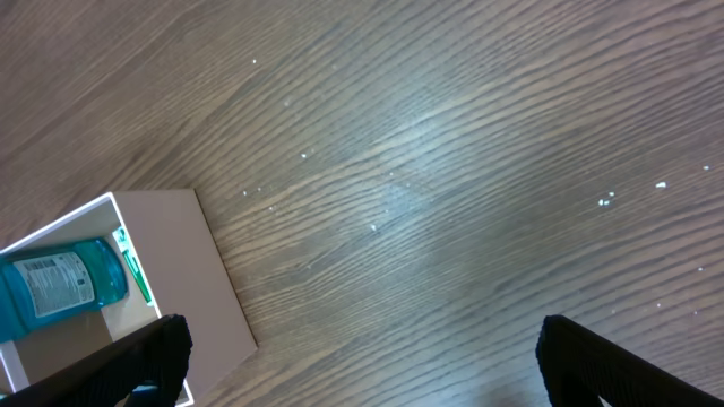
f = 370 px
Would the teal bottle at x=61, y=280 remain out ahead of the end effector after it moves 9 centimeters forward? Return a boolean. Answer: True
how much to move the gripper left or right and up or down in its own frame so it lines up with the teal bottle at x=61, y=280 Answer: Move the gripper 29.6 centimeters to the left and 15.0 centimeters down.
